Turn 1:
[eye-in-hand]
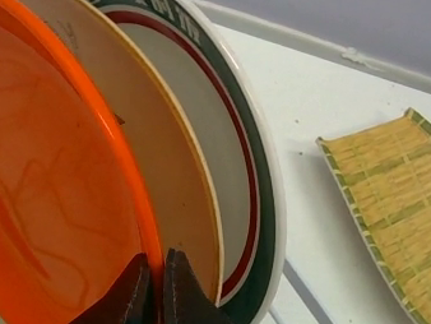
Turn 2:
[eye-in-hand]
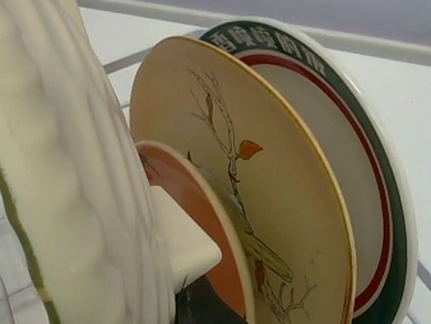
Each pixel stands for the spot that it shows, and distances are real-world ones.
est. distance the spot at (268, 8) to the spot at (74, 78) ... 49.3 cm
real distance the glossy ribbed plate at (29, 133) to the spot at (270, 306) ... 23.9 cm
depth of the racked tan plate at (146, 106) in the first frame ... 16.5 cm
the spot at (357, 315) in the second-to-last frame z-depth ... 38.8 cm
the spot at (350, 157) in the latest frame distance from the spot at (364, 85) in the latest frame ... 30.6 cm
